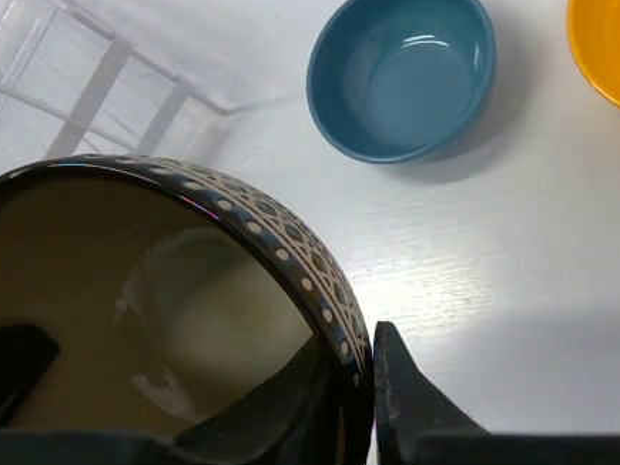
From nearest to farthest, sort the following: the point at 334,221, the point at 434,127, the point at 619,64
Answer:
the point at 619,64 → the point at 434,127 → the point at 334,221

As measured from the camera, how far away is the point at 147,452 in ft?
0.129

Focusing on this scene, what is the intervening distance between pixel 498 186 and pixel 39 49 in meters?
0.456

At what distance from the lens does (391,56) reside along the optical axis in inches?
14.59

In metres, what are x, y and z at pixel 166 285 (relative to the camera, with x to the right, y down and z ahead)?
(-0.043, 0.016, 0.176)

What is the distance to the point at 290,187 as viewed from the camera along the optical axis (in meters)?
0.401

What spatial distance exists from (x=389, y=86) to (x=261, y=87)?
0.108m

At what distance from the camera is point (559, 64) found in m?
0.326

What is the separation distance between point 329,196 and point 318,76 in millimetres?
78

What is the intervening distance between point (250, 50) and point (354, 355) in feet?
1.222

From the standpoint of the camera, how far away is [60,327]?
0.168m

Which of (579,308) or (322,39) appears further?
(322,39)

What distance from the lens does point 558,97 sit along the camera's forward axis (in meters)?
0.323

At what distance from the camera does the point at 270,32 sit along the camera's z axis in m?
0.438

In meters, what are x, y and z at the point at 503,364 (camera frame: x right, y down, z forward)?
(0.111, 0.076, 0.308)

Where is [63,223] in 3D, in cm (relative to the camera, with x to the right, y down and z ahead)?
(-6.1, -0.2, 14.8)

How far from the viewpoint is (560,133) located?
318mm

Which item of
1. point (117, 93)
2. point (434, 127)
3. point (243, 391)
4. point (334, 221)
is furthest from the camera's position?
point (117, 93)

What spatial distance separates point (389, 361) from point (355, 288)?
0.836 ft

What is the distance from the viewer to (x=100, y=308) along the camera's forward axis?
0.173 m

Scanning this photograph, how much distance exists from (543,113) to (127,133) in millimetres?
329

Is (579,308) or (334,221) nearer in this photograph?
(579,308)

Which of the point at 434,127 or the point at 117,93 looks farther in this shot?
the point at 117,93
